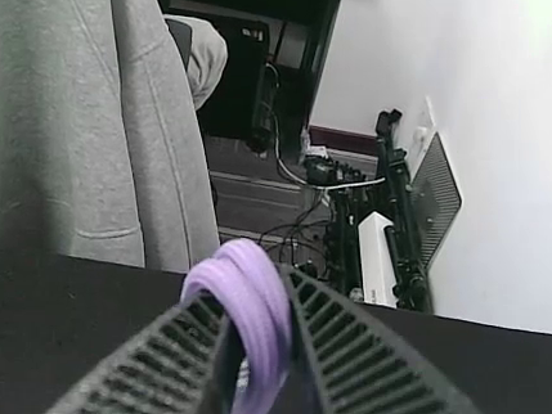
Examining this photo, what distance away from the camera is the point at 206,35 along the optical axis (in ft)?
3.490

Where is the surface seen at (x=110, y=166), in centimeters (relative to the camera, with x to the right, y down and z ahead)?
(-17.5, -4.3, 62.4)

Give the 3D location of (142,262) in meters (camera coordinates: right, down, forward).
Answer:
(-0.155, 0.064, 0.688)

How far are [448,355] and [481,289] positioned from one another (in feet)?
2.133

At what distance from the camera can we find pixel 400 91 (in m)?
1.860

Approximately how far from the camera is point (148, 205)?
672 millimetres

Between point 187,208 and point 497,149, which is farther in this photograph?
point 497,149

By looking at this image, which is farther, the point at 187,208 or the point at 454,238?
the point at 454,238

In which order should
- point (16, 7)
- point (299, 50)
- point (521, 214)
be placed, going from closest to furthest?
point (16, 7) → point (521, 214) → point (299, 50)

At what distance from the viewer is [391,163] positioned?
1.677m

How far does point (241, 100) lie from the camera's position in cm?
170.6

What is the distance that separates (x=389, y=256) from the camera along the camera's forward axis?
142.2 cm

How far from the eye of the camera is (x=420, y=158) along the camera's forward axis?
1.578 m

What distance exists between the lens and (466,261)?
3.895ft

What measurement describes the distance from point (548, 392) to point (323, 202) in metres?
1.279

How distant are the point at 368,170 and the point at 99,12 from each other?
1371mm

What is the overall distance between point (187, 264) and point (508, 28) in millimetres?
819
